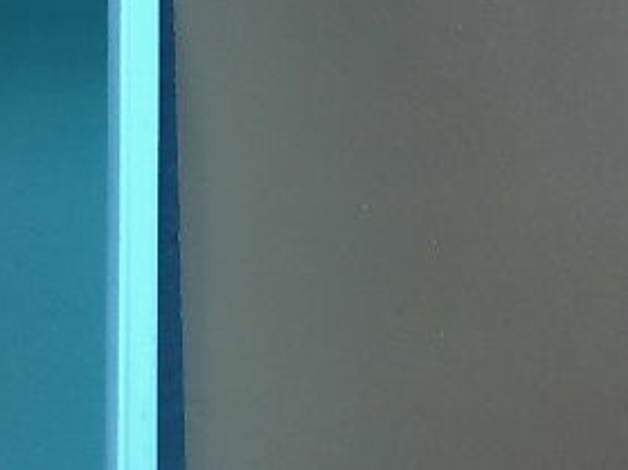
- What's the range from the camera to pixel (536, 66)? Tell me briefly.
- Depth: 35.0 centimetres.
- Along the viewing direction, how far away is pixel (5, 57)? Tell me briefly.
- Depth: 35.0 centimetres.
- Please tell me the depth of pixel (88, 172) as seen from the camera. Tell me briefly.
- Pixel (88, 172) sits about 35.6 centimetres away.
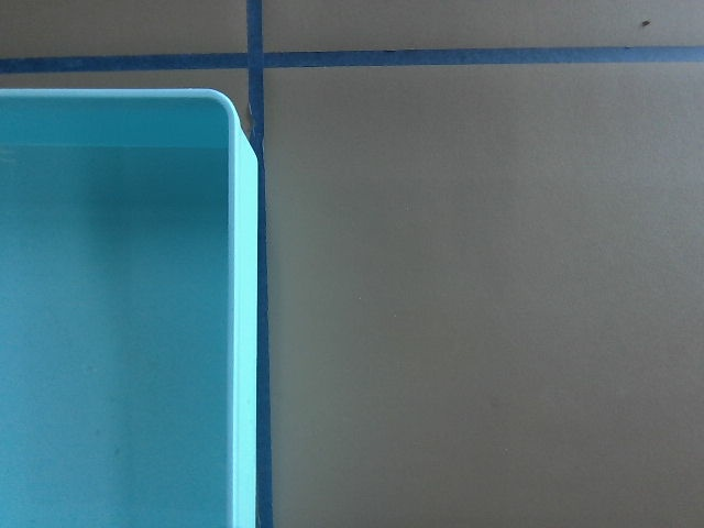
- What's the range from the camera to pixel (85, 462)? Tell me briefly.
- Depth: 35.5 centimetres.
- Along the viewing direction, how far away is the teal bin at (109, 329)? Tell me briefly.
- Depth: 34.9 centimetres.
- Please tell me the depth of pixel (365, 33) as seen from the camera. Tell me briefly.
- Pixel (365, 33) sits about 34.1 centimetres away.
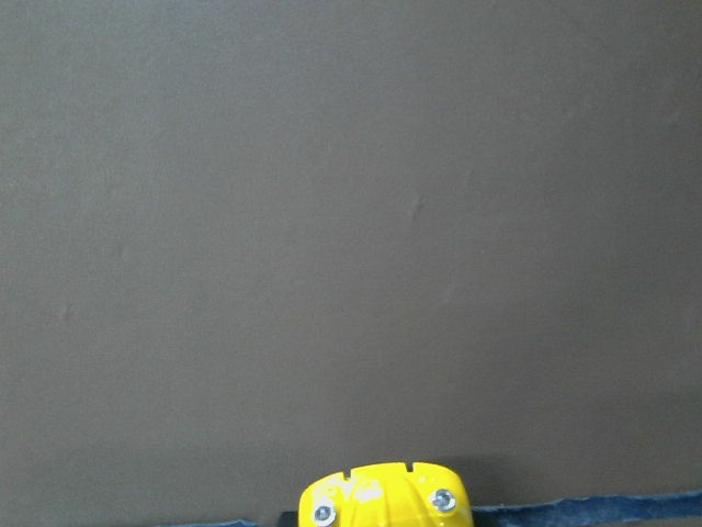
- What's the range from the camera to pixel (368, 25)? Tell me briefly.
- Depth: 17.4 centimetres.
- Along the viewing direction, how far away is the car at (383, 497)? Tell me briefly.
- Depth: 13.4 centimetres.
- Please tell me the depth of pixel (197, 460) as seen from the camera. Tell me briefly.
- Pixel (197, 460) sits about 17.4 centimetres away.
